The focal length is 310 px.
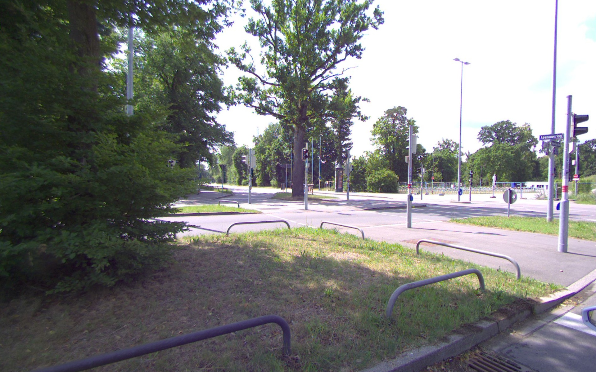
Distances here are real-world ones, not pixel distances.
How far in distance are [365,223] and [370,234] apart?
2.56 metres

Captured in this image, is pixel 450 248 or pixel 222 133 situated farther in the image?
pixel 222 133

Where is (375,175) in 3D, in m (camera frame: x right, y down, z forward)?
(13.60, -2.18, 55.54)

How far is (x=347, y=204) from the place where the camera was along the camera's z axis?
18.7 m

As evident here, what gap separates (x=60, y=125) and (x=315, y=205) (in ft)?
47.4

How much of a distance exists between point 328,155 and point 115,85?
7076cm

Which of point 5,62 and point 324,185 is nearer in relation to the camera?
point 5,62

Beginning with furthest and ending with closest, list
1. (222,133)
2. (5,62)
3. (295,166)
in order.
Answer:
(222,133), (295,166), (5,62)

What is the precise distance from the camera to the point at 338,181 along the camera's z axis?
189 feet

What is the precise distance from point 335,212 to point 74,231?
40.2 ft

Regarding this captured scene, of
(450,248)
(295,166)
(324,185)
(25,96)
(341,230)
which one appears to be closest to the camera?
(25,96)

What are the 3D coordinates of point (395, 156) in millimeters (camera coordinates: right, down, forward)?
(24461, -7880, 78721)

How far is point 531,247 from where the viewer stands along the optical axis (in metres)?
7.25

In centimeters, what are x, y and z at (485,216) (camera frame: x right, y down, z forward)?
(773, 114, 1272)

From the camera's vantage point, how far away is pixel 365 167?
189ft

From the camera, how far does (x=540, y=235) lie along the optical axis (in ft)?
29.2

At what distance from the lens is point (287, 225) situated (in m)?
10.3

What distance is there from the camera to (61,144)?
3.89 meters

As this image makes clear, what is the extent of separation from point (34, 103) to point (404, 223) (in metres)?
10.2

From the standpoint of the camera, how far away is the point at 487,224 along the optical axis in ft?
36.4

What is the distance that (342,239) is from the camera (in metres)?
7.29

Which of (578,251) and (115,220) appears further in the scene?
(578,251)

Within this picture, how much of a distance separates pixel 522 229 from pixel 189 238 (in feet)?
33.4
